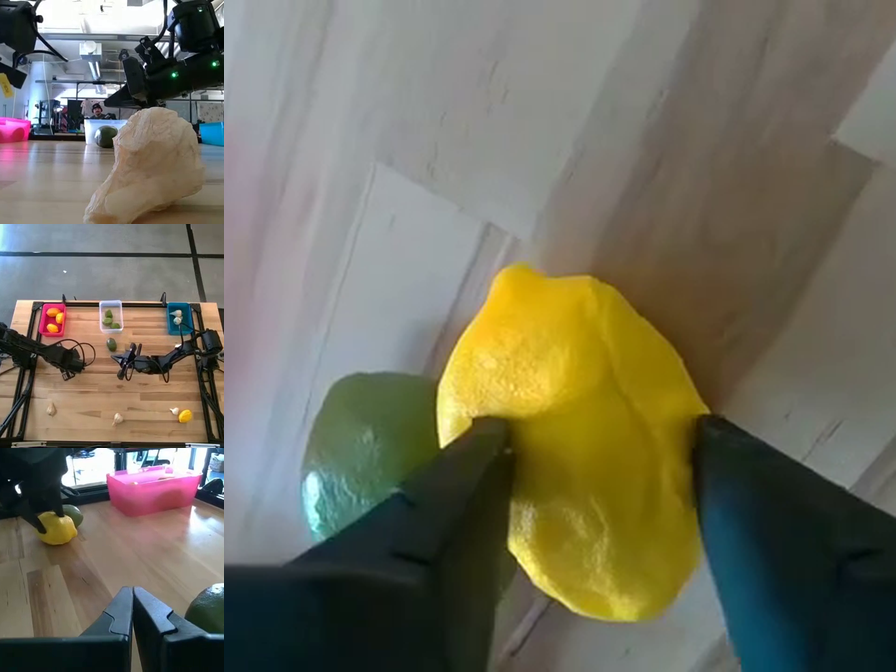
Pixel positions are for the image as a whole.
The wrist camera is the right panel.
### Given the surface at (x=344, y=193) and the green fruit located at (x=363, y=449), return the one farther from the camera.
My answer is the surface at (x=344, y=193).

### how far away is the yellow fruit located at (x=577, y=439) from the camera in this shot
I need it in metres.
The camera is 0.094 metres from the yellow fruit located at (x=577, y=439).

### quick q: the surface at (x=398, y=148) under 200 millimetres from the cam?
yes

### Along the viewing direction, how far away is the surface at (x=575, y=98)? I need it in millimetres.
I'd say 115 millimetres.

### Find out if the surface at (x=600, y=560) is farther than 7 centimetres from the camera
yes

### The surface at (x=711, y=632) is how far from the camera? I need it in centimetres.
Approximately 14.1 centimetres.

